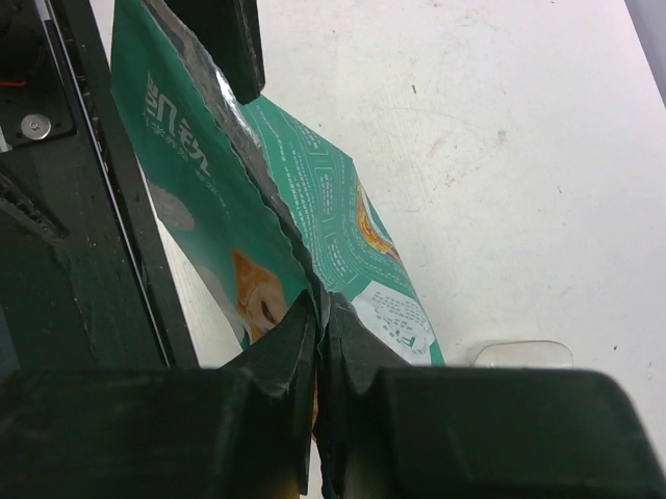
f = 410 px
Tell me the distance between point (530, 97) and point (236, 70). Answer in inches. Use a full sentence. The distance separating point (530, 97) and point (236, 70) is roughly 20.7 in.
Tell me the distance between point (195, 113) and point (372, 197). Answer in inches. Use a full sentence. The distance separating point (195, 113) and point (372, 197) is roughly 14.7 in.
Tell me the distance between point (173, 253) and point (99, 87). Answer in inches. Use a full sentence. The distance separating point (173, 253) and point (99, 87) is roughly 8.2 in.
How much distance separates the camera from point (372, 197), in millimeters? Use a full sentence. From the viewpoint of this photo, point (372, 197) is 494 mm away.
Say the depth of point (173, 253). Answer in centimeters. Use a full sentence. From the viewpoint of this photo, point (173, 253) is 45.3 cm away.
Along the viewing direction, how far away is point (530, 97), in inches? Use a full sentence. The camera is separated from point (530, 97) by 21.3 in.
